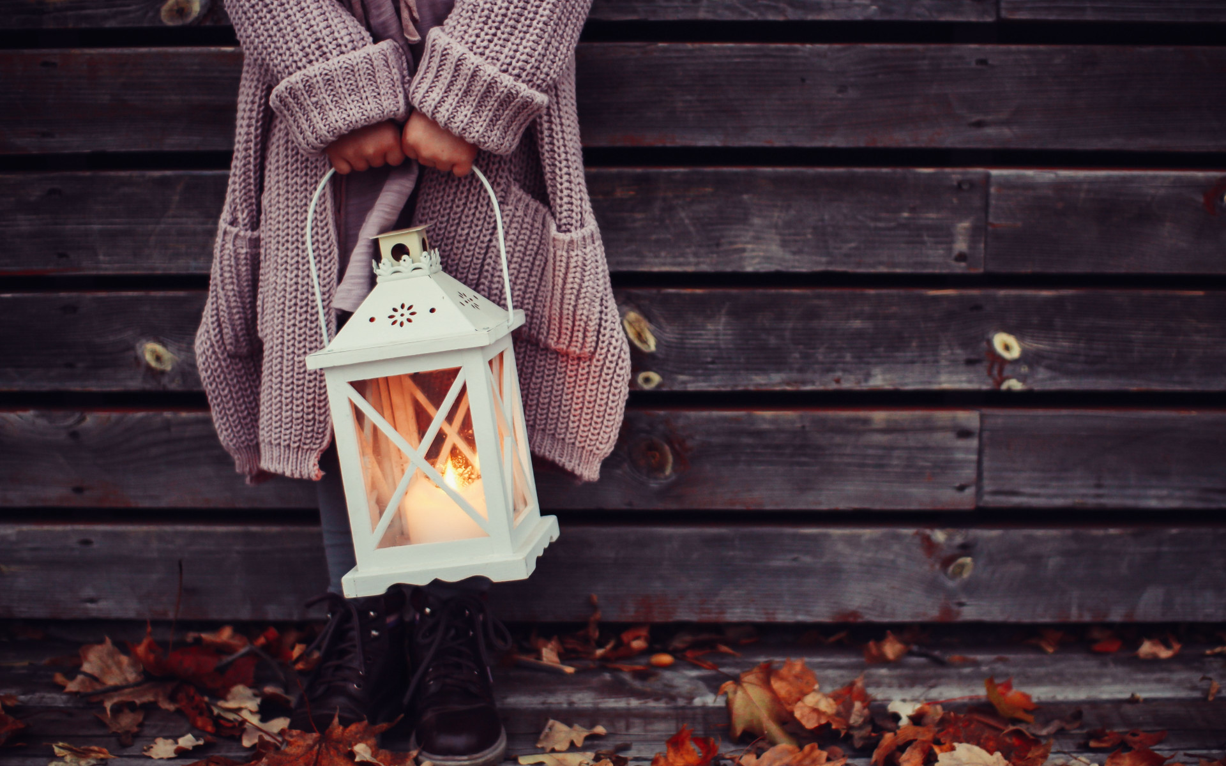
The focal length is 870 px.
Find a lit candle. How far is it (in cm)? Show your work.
Position in the image: (442, 507)
Opposite edges: (405, 520), (484, 494)
Apparent span = √((484 − 405)² + (520 − 494)²) = 83 px
Physical span ≈ 7.5 cm
Depth = focal length × physical span / apparent span = 870 × 7.5 / 83 = 78.6 cm
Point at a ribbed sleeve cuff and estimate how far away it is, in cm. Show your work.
Position in the image: (343, 94)
Opposite edges: (283, 119), (407, 69)
Apparent span = √((407 − 283)² + (119 − 69)²) = 134 px
Physical span ≈ 11.5 cm
Depth = focal length × physical span / apparent span = 870 × 11.5 / 134 = 74.7 cm
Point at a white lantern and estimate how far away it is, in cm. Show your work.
Position in the image: (431, 426)
Opposite edges: (329, 172), (454, 580)
Apparent span = √((454 − 329)² + (580 − 172)²) = 427 px
Physical span ≈ 37.0 cm
Depth = focal length × physical span / apparent span = 870 × 37.0 / 427 = 75.4 cm
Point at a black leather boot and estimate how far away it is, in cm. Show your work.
Position in the image: (455, 680)
Opposite edges: (450, 597), (460, 765)
Apparent span = √((460 − 450)² + (765 − 597)²) = 168 px
Physical span ≈ 17.2 cm
Depth = focal length × physical span / apparent span = 870 × 17.2 / 168 = 89.1 cm
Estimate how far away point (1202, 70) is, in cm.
102.5
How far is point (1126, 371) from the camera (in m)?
1.078
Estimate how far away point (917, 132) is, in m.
1.039
